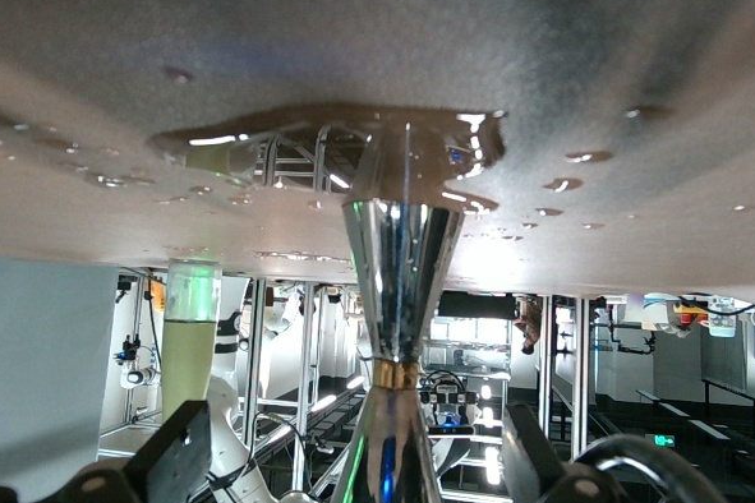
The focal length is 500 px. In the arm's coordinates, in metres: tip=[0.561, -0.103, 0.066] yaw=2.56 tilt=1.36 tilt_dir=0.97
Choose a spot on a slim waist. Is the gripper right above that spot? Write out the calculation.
Slim waist: at (396, 358)
Where the gripper would land: (366, 210)
Offset right in the image ≈ 0.012 m
Offset up in the image ≈ 0.013 m (measured in the arm's xy plane; from this camera angle, the point appears below the landing spot)
Image right, in the arm's axes = (cos(yaw), sin(yaw)) = (cos(2.56), sin(2.56)) = (-0.836, 0.549)
Image up, in the arm's axes = (-sin(yaw), cos(yaw)) = (-0.549, -0.836)
Move = offset right × image right + offset up × image up = 0.012 × (-0.836, 0.549) + 0.013 × (-0.549, -0.836) = (-0.017, -0.004) m
Goal = tip + move = (0.561, -0.103) + (-0.017, -0.004) = (0.544, -0.107) m
Distance to move = √((-0.017)² + (-0.004)²) = 0.017 m
Lined up (within 0.02 m)? 0.017 < 0.02, so yes
